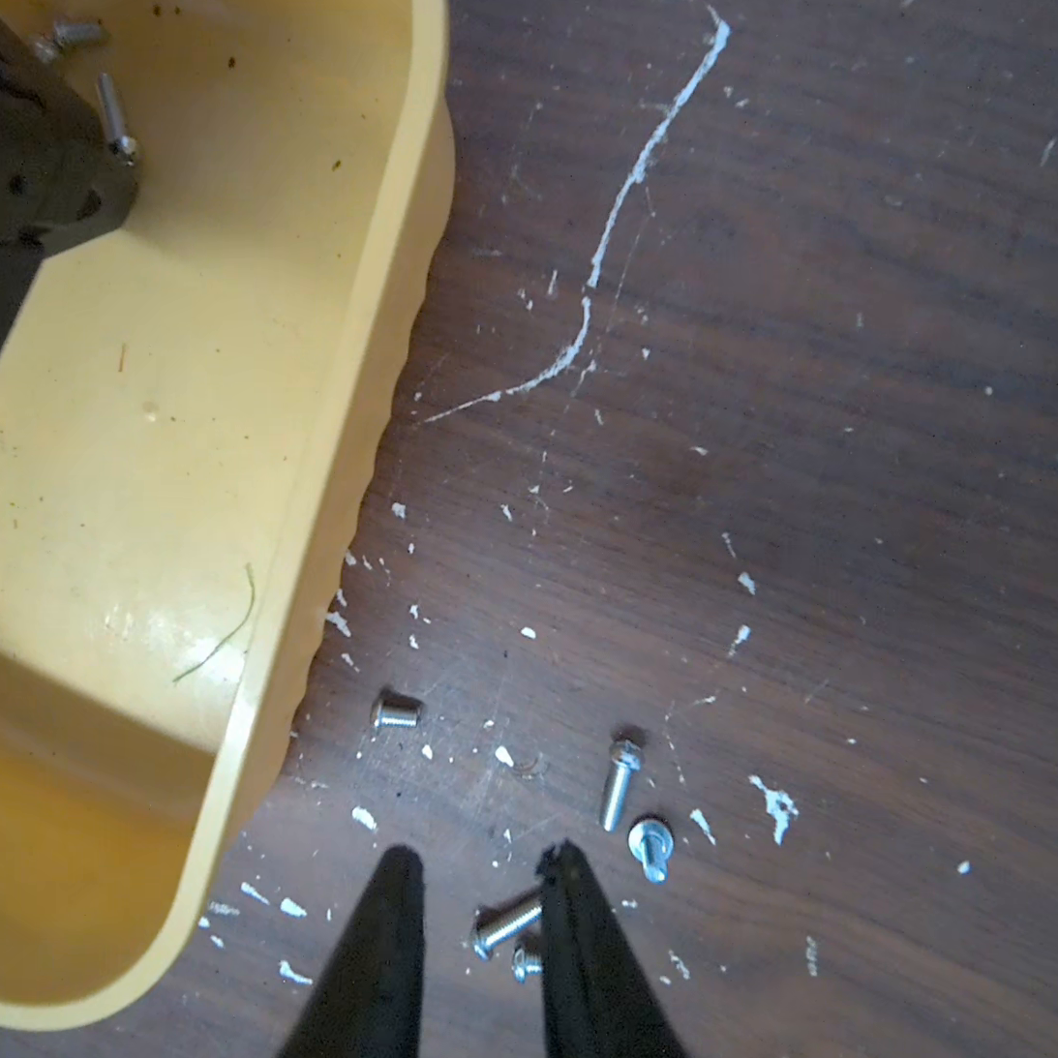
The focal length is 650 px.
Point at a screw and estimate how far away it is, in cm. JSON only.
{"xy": [628, 758], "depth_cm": 17.7}
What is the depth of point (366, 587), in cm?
19.1
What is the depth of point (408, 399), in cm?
18.5
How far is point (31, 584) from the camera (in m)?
0.206
